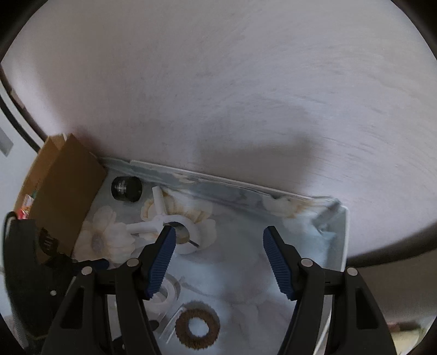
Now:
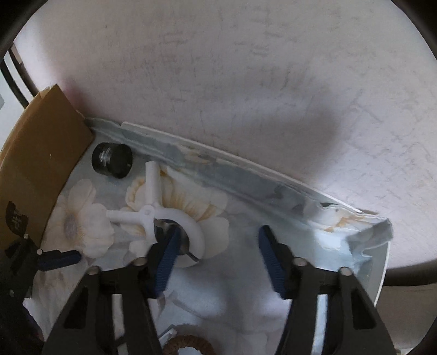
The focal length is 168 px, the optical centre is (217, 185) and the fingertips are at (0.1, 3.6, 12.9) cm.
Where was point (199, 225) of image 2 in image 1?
[196, 225]
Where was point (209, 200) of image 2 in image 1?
[199, 208]
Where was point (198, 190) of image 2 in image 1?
[191, 202]
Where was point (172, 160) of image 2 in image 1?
[171, 184]
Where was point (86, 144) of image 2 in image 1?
[101, 178]
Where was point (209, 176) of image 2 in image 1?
[197, 192]
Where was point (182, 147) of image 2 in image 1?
[176, 174]
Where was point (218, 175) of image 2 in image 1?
[202, 190]
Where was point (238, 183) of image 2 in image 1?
[218, 192]
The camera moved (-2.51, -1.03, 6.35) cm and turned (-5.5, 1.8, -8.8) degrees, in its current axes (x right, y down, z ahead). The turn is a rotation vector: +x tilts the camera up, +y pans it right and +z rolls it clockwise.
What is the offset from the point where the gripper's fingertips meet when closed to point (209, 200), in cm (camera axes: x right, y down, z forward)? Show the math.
Same point in image 1: (199, 208)
Lens distortion: small
Corrected for the turn = (199, 208) rotated by (5.5, -1.8, 8.8) degrees = (192, 188)
Parallax in x = 192 - 209 = -17 px
Pixels from centre = 192 - 217 = -25 px
Depth = (focal length * move right - pixels from centre * move ahead) / parallax = (168 * (-2.51) - (-25) * 6.35) / (-17) = (-421.68 - (-158.75)) / (-17) = -262.93 / (-17) = 15.5 cm
Right of the camera = (x - centre x) * depth / focal length = (209 - 217) * 15.5 / 168 = -0.7 cm
Down from the camera = (y - centre y) * depth / focal length = (200 - 185) * 15.5 / 168 = 1.4 cm
From the fingertips = (right, down, depth) - fingertips = (-0.7, 1.4, 15.5) - (0.1, 3.6, 12.9) = (-0.8, -2.2, 2.6) cm
Is that point where the fingertips would close? no
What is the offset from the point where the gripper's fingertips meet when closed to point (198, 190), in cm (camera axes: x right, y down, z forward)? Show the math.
Same point in image 1: (191, 202)
Lens distortion: small
Corrected for the turn = (191, 202) rotated by (5.5, -1.8, 8.8) degrees = (185, 181)
Parallax in x = 185 - 198 = -13 px
Pixels from centre = 185 - 217 = -32 px
Depth = (focal length * move right - pixels from centre * move ahead) / parallax = (168 * (-2.51) - (-32) * 6.35) / (-13) = (-421.68 - (-203.2)) / (-13) = -218.48 / (-13) = 16.8 cm
Right of the camera = (x - centre x) * depth / focal length = (198 - 217) * 16.8 / 168 = -1.9 cm
Down from the camera = (y - centre y) * depth / focal length = (190 - 185) * 16.8 / 168 = 0.5 cm
From the fingertips = (right, down, depth) - fingertips = (-1.9, 0.5, 16.8) - (0.1, 3.6, 12.9) = (-2.0, -3.1, 3.9) cm
Is that point where the fingertips would close? no
